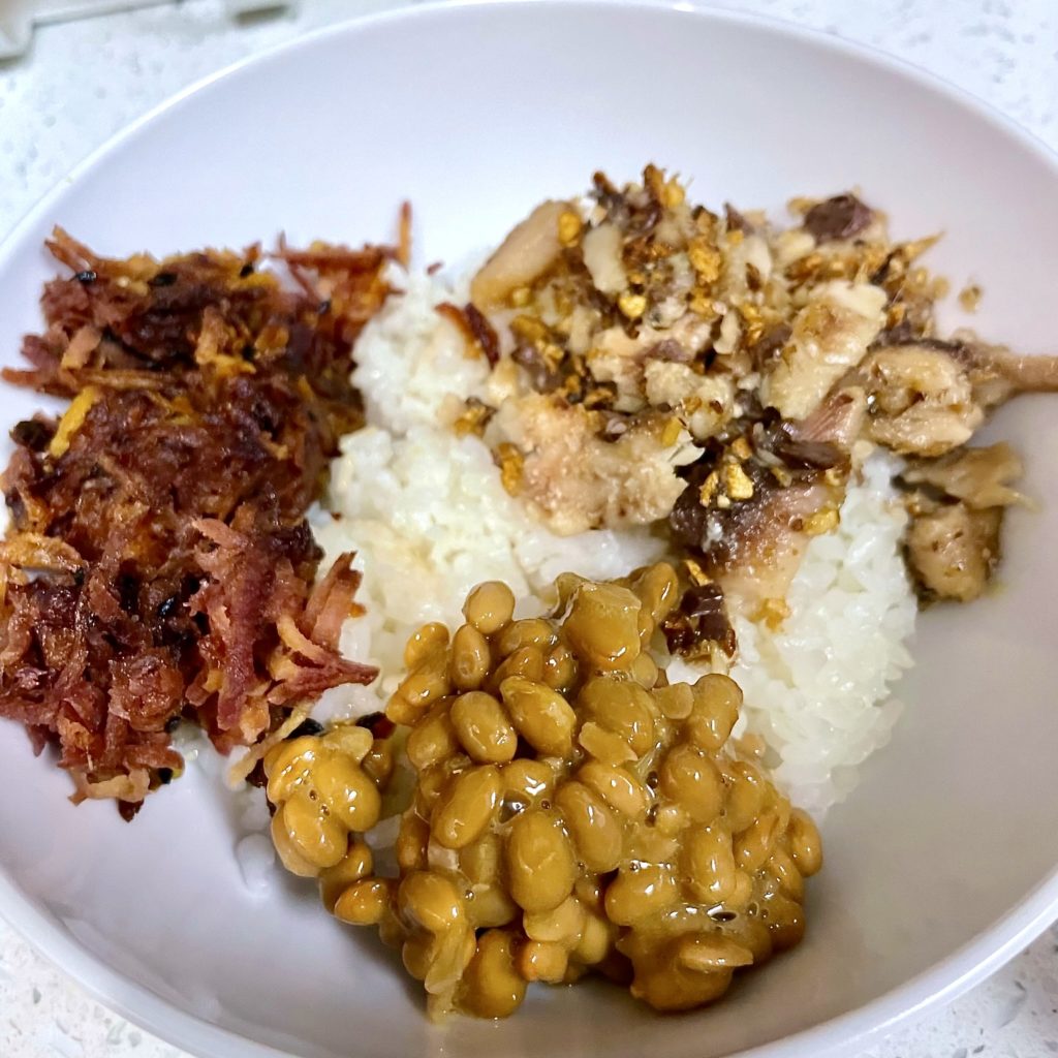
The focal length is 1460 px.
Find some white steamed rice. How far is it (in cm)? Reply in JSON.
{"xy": [487, 536], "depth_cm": 23.2}
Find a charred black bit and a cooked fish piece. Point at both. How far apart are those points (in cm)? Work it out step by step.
Charred black bit: at (699, 622), depth ≈ 21.2 cm
Cooked fish piece: at (587, 466), depth ≈ 22.5 cm
Gap across the image ≈ 2.8 cm
Depth gap = 22.5 - 21.2 = 1.3 cm
Total distance = sqrt(gap across the image^2 + depth gap^2) = sqrt(2.8^2 + 1.3^2) = 3.1 cm
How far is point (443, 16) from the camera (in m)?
0.242
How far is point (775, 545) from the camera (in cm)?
21.8
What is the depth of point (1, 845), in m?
0.191
